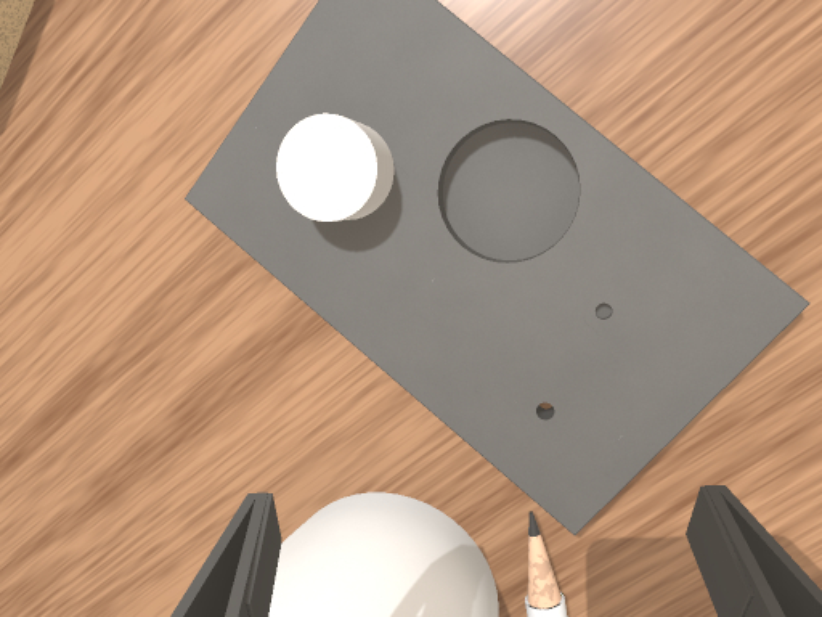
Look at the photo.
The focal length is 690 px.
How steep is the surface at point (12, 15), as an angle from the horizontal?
90 degrees.
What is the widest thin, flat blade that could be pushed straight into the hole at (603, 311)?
0.005 m.
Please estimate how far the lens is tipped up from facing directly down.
15 degrees.
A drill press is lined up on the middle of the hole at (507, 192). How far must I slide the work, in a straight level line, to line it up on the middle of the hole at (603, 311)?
0.046 m.
